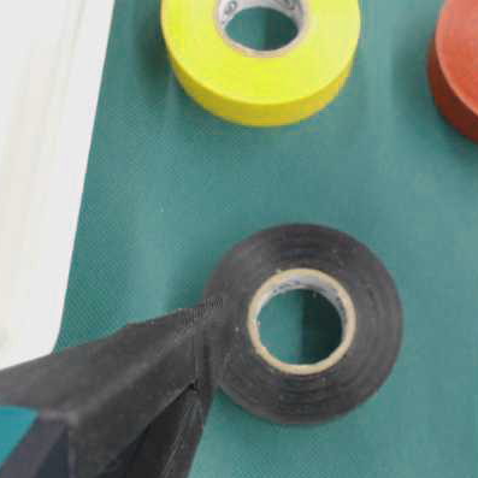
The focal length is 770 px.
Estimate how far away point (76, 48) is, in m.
0.246
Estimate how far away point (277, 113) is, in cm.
28.4
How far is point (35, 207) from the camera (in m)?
0.271
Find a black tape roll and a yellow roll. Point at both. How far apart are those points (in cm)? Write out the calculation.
Black tape roll: pixel (289, 258), depth: about 26.2 cm
Yellow roll: pixel (249, 87), depth: about 27.7 cm
Offset across the image: about 6.4 cm
Depth offset = 27.7 - 26.2 = 1.5 cm
Total distance = sqrt(offset across the image^2 + depth offset^2) = sqrt(6.4^2 + 1.5^2) = 6.6 cm
